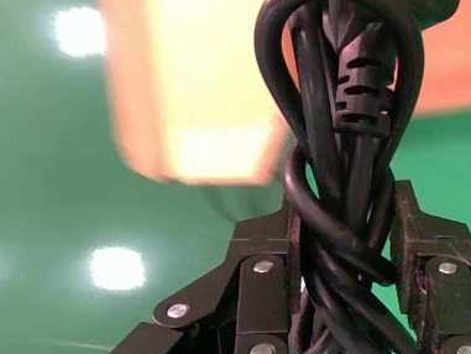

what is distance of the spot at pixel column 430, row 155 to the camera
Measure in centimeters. Close to 42.0 cm.
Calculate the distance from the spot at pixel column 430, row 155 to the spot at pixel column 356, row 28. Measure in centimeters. 31.0 cm or so.
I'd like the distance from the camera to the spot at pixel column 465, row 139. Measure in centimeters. 40.4 cm from the camera.
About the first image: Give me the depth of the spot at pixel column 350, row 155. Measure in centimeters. 14.2 cm.
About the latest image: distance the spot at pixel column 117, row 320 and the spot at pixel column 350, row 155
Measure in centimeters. roughly 51.1 cm
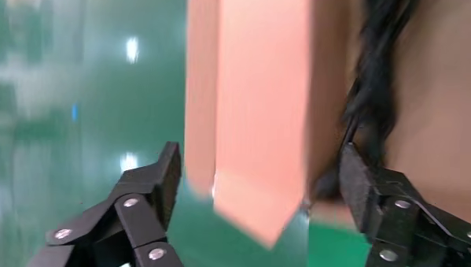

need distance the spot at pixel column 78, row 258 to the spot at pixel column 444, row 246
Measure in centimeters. Close to 10.8 cm.
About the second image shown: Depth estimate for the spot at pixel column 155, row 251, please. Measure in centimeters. Roughly 9.1 cm from the viewpoint.
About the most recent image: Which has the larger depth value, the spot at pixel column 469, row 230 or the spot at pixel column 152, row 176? The spot at pixel column 152, row 176, by depth.
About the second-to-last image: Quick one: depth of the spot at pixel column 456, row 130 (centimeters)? The spot at pixel column 456, row 130 sits about 40.7 cm away.
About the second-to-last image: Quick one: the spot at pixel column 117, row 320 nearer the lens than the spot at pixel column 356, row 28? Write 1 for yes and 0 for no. 0
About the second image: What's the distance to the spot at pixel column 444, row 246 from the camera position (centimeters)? The camera is 10.0 cm from the spot at pixel column 444, row 246.
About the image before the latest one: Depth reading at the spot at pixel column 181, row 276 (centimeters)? Somewhere near 54.9 cm.
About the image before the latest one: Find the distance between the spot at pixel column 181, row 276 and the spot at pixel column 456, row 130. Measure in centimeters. ~30.1 cm
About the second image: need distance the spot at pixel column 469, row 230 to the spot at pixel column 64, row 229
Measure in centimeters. My estimate is 12.3 cm.
